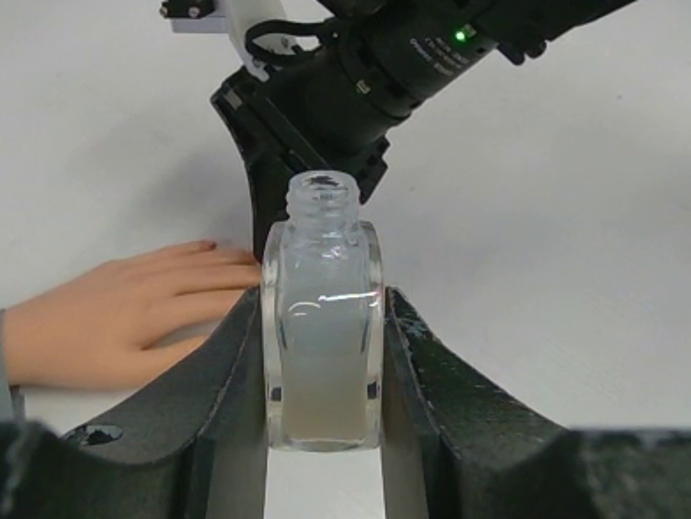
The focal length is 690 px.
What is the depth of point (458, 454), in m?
0.065
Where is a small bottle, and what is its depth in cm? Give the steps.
Position in the image: (320, 287)
Endpoints: (321, 171), (321, 451)
Apparent size = 451 − 171 = 280 px
Physical size ≈ 5.6 cm
Distance from the camera = focal length × physical size / apparent size = 690 × 5.6 / 280 = 13.8 cm
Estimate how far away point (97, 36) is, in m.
0.619
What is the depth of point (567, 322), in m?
0.456
